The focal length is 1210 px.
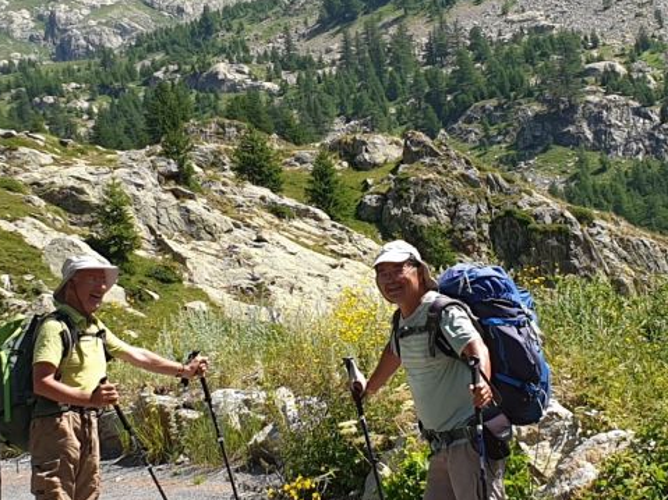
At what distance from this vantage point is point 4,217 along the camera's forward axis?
43.4 m

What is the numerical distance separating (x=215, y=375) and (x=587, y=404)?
3.77m

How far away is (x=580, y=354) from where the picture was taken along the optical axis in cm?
783

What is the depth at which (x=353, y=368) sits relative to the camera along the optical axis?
5.27 metres

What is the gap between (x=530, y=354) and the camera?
4684 mm

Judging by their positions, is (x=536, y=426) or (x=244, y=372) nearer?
(x=536, y=426)

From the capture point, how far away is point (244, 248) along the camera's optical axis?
50741 mm

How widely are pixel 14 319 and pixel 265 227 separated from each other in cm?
4982

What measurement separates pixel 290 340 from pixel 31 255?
3277 cm

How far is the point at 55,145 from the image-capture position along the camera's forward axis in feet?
185

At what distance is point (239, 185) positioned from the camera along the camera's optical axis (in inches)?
2569

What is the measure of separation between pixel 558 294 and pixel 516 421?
16.2ft

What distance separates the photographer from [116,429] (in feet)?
31.5

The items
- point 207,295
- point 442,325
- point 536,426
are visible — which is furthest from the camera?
point 207,295

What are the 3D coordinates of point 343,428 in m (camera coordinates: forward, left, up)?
(7.38, -0.06, -1.09)

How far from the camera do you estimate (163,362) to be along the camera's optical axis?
5.63 metres

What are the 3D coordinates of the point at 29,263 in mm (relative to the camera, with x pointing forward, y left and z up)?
(40105, 10149, -471)

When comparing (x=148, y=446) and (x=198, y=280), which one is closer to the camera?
(x=148, y=446)

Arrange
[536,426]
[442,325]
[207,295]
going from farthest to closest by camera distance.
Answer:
[207,295] > [536,426] > [442,325]

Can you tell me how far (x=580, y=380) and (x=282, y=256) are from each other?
43.5 meters

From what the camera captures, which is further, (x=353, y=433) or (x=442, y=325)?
(x=353, y=433)

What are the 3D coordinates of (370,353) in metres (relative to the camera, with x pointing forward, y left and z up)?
(8.67, -0.26, -0.74)

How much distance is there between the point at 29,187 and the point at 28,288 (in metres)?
11.5
